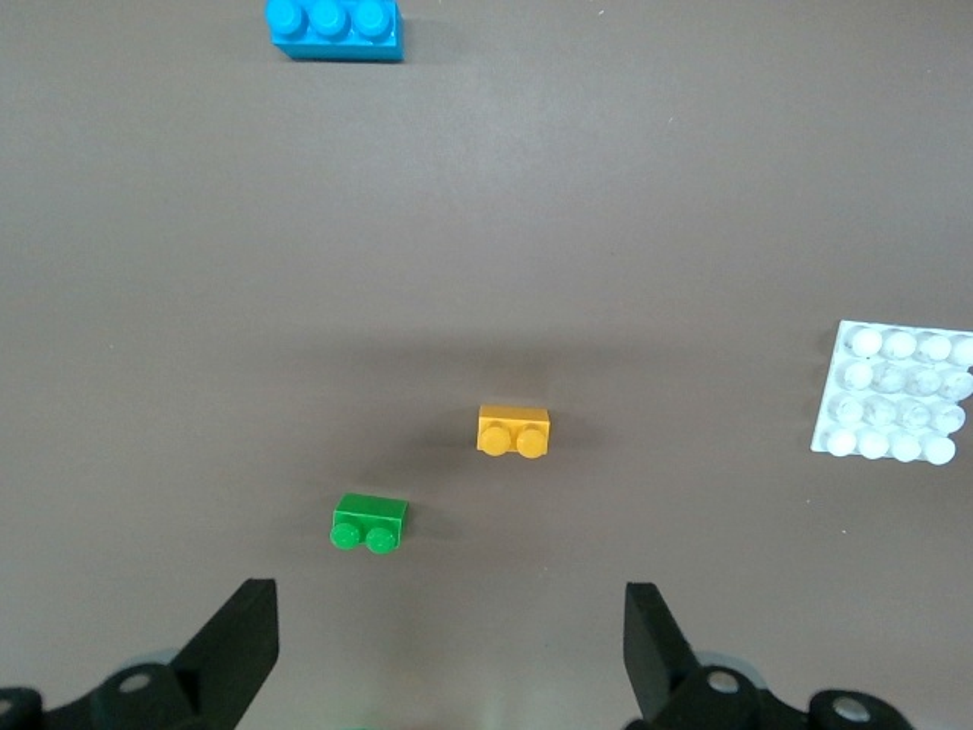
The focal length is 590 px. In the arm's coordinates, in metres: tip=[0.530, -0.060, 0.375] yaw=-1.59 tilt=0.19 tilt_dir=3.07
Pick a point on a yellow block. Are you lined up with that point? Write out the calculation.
Yellow block: at (516, 432)
Going straight down, the gripper lands at: (483, 323)
Offset right in the image: about 0.028 m
Offset up in the image: about -0.089 m
Image right, in the arm's axes = (cos(yaw), sin(yaw)) = (cos(-1.59), sin(-1.59)) = (-0.019, -1.000)
Image up, in the arm's axes = (-sin(yaw), cos(yaw)) = (1.000, -0.019)
Move = offset right * image right + offset up * image up = 0.028 * (-0.019, -1.000) + (-0.089) * (1.000, -0.019) = (-0.090, -0.026) m
Goal = tip + move = (0.530, -0.060) + (-0.090, -0.026) = (0.440, -0.086) m
Distance to move = sqrt((-0.090)^2 + (-0.026)^2) = 0.094 m
Lined up (within 0.02 m)? 0.094 >= 0.02, so no
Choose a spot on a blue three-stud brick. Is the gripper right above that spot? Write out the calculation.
Blue three-stud brick: at (335, 26)
Going straight down, the gripper lands at: (483, 323)
Offset right in the image: about -0.103 m
Offset up in the image: about 0.233 m
Image right, in the arm's axes = (cos(yaw), sin(yaw)) = (cos(-1.59), sin(-1.59)) = (-0.019, -1.000)
Image up, in the arm's axes = (-sin(yaw), cos(yaw)) = (1.000, -0.019)
Move = offset right * image right + offset up * image up = -0.103 * (-0.019, -1.000) + 0.233 * (1.000, -0.019) = (0.235, 0.099) m
Goal = tip + move = (0.530, -0.060) + (0.235, 0.099) = (0.765, 0.039) m
Distance to move = sqrt(0.235^2 + 0.099^2) = 0.255 m
Lined up (within 0.02 m)? 0.255 >= 0.02, so no
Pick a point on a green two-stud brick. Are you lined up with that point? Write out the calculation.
Green two-stud brick: at (370, 522)
Going straight down, the gripper lands at: (483, 323)
Offset right in the image: about -0.107 m
Offset up in the image: about -0.172 m
Image right, in the arm's axes = (cos(yaw), sin(yaw)) = (cos(-1.59), sin(-1.59)) = (-0.019, -1.000)
Image up, in the arm's axes = (-sin(yaw), cos(yaw)) = (1.000, -0.019)
Move = offset right * image right + offset up * image up = -0.107 * (-0.019, -1.000) + (-0.172) * (1.000, -0.019) = (-0.170, 0.110) m
Goal = tip + move = (0.530, -0.060) + (-0.170, 0.110) = (0.360, 0.050) m
Distance to move = sqrt((-0.170)^2 + 0.110^2) = 0.202 m
Lined up (within 0.02 m)? 0.202 >= 0.02, so no
